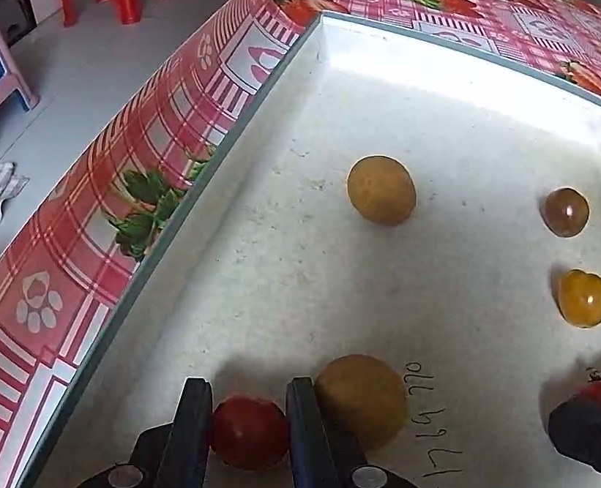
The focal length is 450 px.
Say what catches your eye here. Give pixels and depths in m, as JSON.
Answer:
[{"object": "tan round fruit", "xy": [363, 402], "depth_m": 0.111}, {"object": "red cherry tomato", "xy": [249, 431], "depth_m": 0.105}, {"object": "white shallow tray", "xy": [465, 69], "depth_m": 0.254}]

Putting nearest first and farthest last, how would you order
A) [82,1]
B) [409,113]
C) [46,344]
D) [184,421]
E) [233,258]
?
[184,421], [46,344], [233,258], [409,113], [82,1]

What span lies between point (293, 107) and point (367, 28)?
3.17 inches

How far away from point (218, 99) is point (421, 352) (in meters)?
0.155

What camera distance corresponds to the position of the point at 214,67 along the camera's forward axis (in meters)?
0.222

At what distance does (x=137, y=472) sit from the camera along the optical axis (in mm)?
73

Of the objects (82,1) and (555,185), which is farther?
(82,1)

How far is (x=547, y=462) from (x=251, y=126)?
0.553ft

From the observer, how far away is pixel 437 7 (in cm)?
40.0

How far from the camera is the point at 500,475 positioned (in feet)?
0.387

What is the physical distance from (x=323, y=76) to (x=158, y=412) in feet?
0.709

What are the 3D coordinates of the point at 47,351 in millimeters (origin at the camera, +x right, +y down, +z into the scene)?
(-76, 32, 118)

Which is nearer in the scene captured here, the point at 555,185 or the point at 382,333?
the point at 382,333

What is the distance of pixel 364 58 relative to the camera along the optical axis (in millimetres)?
270

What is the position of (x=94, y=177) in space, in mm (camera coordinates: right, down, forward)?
(-68, -23, 138)

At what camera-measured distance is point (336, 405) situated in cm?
11.1

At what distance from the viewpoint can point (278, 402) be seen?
0.428ft

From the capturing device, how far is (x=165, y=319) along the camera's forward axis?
144 mm
